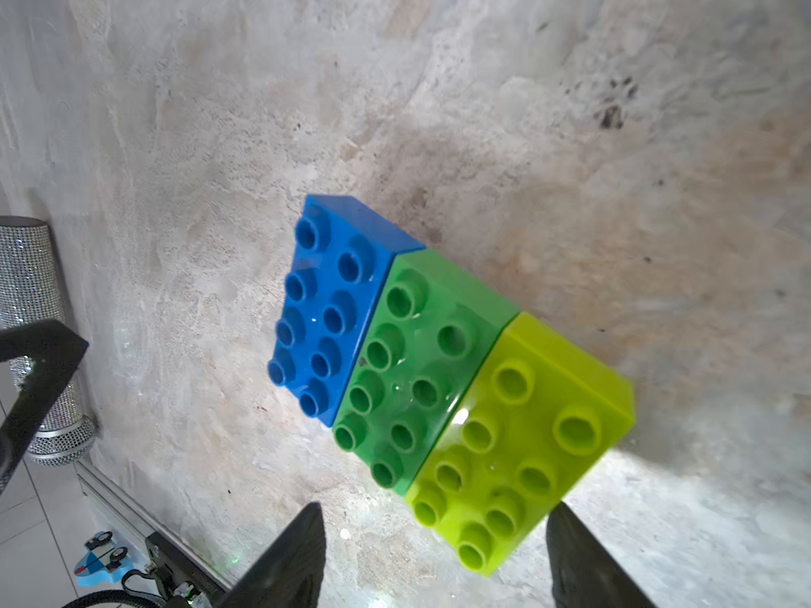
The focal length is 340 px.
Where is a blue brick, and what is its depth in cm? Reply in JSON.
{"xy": [349, 243], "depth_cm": 9.4}
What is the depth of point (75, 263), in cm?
31.6
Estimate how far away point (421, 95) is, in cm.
11.5
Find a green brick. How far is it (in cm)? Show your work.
Pixel: (441, 319)
Edges: (364, 341), (459, 400)
Apparent span = √((459 − 364)² + (400 − 341)²) = 112 px
Actual span ≈ 3.0 cm
Depth = focal length × actual span / apparent span = 340 × 3.0 / 112 = 9.1 cm
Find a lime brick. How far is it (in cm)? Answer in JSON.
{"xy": [545, 408], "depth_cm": 7.8}
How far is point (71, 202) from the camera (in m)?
0.288
